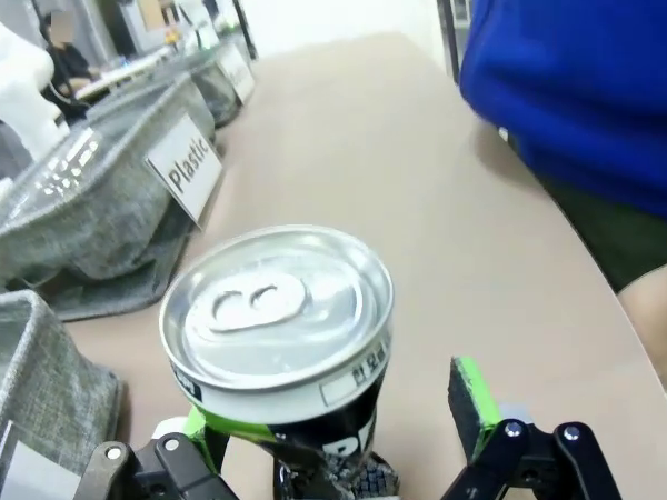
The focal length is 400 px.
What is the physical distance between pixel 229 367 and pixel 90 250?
235mm

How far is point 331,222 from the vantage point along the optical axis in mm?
320

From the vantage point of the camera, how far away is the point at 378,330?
84mm

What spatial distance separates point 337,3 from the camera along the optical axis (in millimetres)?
1570

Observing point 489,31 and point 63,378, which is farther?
point 489,31

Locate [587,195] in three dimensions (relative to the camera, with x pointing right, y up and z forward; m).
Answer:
(0.199, 0.045, 0.272)

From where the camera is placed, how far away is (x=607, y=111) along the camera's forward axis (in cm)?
21.5

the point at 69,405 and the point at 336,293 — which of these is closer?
the point at 336,293

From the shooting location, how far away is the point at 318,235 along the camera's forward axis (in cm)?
10.8

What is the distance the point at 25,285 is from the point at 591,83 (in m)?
0.470

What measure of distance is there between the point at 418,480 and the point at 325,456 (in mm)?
103

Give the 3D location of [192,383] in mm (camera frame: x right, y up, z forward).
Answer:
(-30, -29, 80)

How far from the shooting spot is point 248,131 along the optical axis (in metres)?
0.513

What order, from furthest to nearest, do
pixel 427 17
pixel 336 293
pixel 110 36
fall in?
pixel 110 36
pixel 427 17
pixel 336 293

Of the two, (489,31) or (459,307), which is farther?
(489,31)

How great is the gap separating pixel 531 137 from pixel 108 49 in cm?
445.9

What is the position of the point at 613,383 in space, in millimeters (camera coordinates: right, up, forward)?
(148, -69, 169)

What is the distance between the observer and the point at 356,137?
43.2cm

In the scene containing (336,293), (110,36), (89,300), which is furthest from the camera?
(110,36)

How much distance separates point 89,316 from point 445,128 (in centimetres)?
39.2

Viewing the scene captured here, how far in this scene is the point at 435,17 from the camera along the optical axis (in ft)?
5.808

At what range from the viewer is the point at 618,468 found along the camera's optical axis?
0.444ft

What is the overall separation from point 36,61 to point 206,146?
2.121ft
